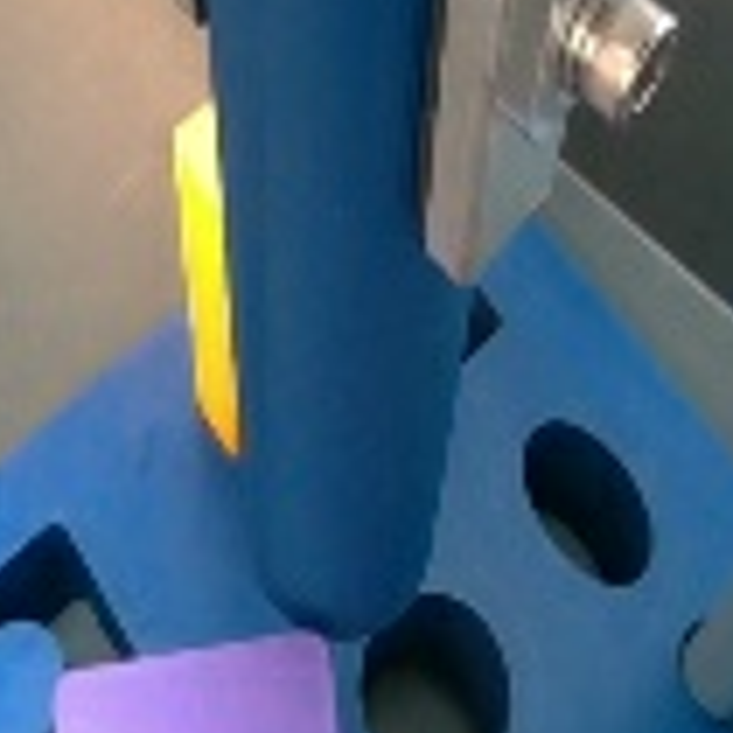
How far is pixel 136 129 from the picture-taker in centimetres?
43.9

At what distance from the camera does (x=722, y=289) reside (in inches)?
16.82

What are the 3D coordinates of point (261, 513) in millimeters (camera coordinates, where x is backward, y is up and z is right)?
(-204, -20, -20)

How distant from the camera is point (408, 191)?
5.43 inches

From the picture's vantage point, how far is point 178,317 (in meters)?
0.352

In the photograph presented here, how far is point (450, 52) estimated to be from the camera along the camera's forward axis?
0.382ft

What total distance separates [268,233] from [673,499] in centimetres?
22.7

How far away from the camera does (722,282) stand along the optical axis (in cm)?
42.6

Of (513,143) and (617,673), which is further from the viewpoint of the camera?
(617,673)

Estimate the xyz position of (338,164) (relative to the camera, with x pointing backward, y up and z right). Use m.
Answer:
(-0.133, 0.019, -0.004)

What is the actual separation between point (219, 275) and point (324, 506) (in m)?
0.093

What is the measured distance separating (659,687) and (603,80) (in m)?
0.237

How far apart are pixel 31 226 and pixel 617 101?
347 mm

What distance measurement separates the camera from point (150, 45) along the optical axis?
455 mm

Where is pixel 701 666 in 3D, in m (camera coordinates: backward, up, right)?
(-0.310, -0.062, 0.092)

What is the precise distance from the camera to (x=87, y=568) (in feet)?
1.058

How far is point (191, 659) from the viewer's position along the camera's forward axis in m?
0.208

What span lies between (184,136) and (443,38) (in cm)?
14.5

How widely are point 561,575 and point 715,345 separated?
12.9 cm
